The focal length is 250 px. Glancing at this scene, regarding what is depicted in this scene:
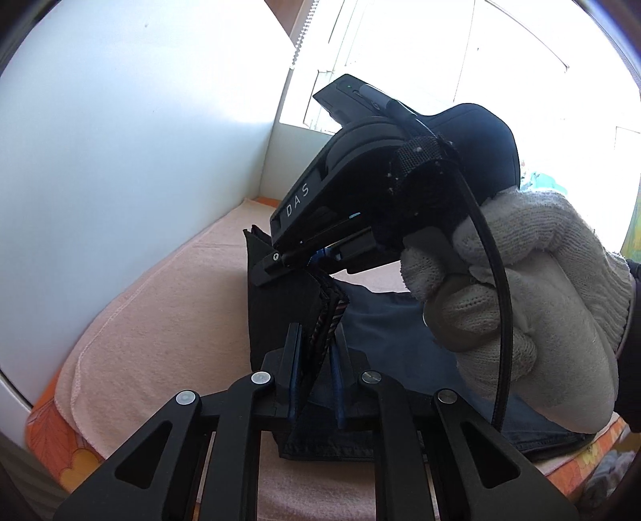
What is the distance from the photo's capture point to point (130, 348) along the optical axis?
0.570 ft

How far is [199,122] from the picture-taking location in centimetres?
32.9

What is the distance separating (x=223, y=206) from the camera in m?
0.516

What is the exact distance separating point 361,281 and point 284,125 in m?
0.481

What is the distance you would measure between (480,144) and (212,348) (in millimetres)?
247

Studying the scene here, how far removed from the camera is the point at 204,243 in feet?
1.189

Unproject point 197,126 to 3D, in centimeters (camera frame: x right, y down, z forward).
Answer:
(-19.3, -22.8, 32.6)

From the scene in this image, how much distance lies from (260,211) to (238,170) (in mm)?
115

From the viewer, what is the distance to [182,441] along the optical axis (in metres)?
0.045

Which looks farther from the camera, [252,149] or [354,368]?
[252,149]

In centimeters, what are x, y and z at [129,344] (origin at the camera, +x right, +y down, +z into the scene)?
(-17.6, 7.5, 17.8)

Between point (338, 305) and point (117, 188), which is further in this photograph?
point (117, 188)

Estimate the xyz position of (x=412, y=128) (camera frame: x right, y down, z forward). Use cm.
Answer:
(4.7, -6.6, 10.0)

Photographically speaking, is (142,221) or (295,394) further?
(142,221)

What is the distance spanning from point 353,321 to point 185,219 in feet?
1.098

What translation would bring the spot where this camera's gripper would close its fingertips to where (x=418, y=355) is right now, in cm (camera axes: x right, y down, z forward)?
(11.9, 6.9, 12.2)

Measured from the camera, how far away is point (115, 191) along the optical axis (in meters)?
0.216

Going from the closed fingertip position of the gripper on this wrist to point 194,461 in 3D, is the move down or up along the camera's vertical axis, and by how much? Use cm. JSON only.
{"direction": "down", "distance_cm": 2.0}

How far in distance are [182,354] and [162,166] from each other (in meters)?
0.266

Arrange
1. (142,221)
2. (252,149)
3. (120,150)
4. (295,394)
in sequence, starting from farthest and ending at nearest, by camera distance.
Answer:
(252,149) > (142,221) > (120,150) > (295,394)

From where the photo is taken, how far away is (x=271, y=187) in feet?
2.197

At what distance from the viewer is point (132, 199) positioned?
0.252m

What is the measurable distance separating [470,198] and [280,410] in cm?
10.0

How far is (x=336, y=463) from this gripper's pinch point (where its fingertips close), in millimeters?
116

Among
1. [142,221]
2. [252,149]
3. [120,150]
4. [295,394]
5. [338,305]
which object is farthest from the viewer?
[252,149]

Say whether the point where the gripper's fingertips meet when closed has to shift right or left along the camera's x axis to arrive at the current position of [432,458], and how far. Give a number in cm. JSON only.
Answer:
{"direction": "right", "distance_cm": 3.4}

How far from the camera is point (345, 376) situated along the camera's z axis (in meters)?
0.078
